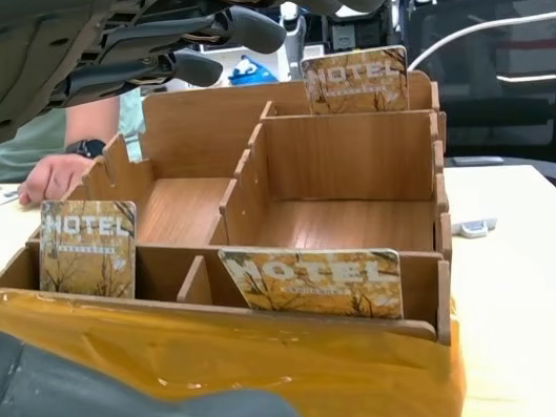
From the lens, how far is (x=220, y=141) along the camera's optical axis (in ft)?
0.981

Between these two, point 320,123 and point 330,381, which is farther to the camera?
point 320,123

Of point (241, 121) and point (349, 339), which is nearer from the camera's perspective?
point (349, 339)

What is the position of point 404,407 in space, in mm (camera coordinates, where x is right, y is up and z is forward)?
(43, -67, 153)

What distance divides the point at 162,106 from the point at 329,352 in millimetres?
209

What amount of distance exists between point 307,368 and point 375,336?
0.028 meters

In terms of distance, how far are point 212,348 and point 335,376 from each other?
46 millimetres

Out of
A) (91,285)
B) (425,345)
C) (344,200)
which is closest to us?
(425,345)

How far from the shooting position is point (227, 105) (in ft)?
0.944

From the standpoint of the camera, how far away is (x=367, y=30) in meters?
1.999

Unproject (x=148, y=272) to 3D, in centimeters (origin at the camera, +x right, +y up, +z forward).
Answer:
(-5.7, -2.8, 20.0)

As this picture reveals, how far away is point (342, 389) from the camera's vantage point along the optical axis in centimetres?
15.7

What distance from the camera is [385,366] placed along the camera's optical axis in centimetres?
14.9

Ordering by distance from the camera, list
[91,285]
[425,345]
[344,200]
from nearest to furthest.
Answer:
1. [425,345]
2. [91,285]
3. [344,200]

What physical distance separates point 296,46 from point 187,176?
6.405 feet

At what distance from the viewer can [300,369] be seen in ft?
0.521

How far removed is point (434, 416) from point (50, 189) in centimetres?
53.4

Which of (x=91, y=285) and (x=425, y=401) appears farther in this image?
(x=91, y=285)

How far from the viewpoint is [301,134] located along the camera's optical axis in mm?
254

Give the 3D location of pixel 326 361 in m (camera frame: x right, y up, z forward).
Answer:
(0.016, -0.052, 0.154)

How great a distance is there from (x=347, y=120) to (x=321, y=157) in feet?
0.084

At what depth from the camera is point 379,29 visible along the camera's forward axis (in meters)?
1.996

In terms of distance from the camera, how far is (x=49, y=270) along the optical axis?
21.1 centimetres
